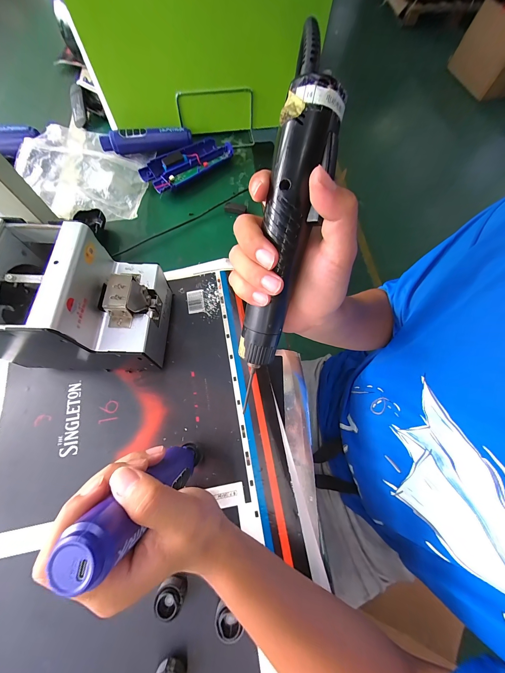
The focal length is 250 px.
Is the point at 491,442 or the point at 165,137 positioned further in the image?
the point at 165,137

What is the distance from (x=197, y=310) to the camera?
39.0 cm

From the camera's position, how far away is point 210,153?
49.9 centimetres

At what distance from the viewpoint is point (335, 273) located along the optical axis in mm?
184

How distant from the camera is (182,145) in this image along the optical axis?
0.498 metres

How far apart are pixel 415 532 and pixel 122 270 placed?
47.5 cm

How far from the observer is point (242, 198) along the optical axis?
0.465 meters

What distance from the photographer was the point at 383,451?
0.345 metres

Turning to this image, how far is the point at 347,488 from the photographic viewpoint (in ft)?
1.376

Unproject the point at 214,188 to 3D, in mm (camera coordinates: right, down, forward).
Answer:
(-74, -285, 481)

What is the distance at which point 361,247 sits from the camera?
4.171 ft

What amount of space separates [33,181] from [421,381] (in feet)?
2.179

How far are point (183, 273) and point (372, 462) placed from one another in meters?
0.406

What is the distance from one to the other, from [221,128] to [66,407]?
1.992 feet

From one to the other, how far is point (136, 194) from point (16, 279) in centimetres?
29.8

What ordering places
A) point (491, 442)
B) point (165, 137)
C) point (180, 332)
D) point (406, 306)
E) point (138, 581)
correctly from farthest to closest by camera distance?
point (165, 137) > point (180, 332) > point (406, 306) > point (491, 442) > point (138, 581)

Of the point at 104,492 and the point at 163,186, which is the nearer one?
the point at 104,492

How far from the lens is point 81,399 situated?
33.8 centimetres

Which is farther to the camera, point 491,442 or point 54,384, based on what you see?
point 54,384

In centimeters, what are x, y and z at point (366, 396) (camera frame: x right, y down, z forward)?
(18.0, 9.5, 39.1)

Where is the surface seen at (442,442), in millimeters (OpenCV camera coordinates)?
(200, 111, 261)

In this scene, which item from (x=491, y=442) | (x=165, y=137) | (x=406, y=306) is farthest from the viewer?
(x=165, y=137)

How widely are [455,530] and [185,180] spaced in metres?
0.622
